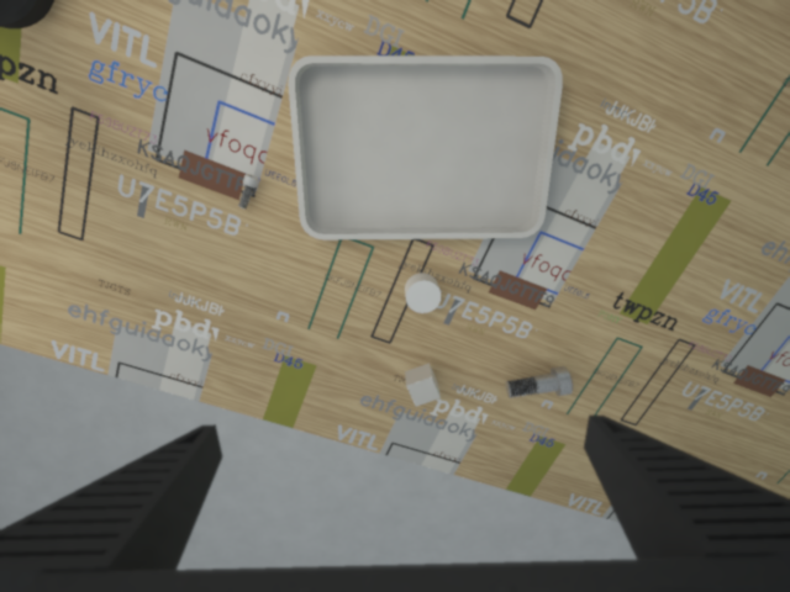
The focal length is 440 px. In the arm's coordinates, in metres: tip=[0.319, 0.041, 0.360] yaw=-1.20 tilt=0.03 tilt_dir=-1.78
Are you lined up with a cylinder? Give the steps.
Cylinder: pixel (422, 292)
Spot straight below the gripper: (387, 213)
Error right in the picture ~ 0.031 m
Error up in the picture ~ -0.074 m
Picture right, in the arm's axes = (cos(yaw), sin(yaw)) = (cos(-1.20), sin(-1.20)) = (0.362, -0.932)
Picture up, in the arm's axes = (-sin(yaw), cos(yaw)) = (0.932, 0.362)
Move = error right * picture right + error up * picture up = 0.031 * (0.362, -0.932) + (-0.074) * (0.932, 0.362) = (-0.058, -0.056) m
Target = tip + move = (0.319, 0.041) + (-0.058, -0.056) = (0.261, -0.015) m
Length of the move = sqrt((-0.058)**2 + (-0.056)**2) = 0.081 m
Lined up (within 0.02 m)? 0.081 >= 0.02, so no
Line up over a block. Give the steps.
Block: pixel (422, 385)
Spot straight below the gripper: (387, 213)
Error right in the picture ~ 0.029 m
Error up in the picture ~ -0.176 m
Picture right, in the arm's axes = (cos(yaw), sin(yaw)) = (cos(-1.20), sin(-1.20)) = (0.362, -0.932)
Picture up, in the arm's axes = (-sin(yaw), cos(yaw)) = (0.932, 0.362)
Move = error right * picture right + error up * picture up = 0.029 * (0.362, -0.932) + (-0.176) * (0.932, 0.362) = (-0.154, -0.091) m
Target = tip + move = (0.319, 0.041) + (-0.154, -0.091) = (0.165, -0.050) m
Length of the move = sqrt((-0.154)**2 + (-0.091)**2) = 0.179 m
Lined up already (within 0.02 m)? 0.179 >= 0.02, so no
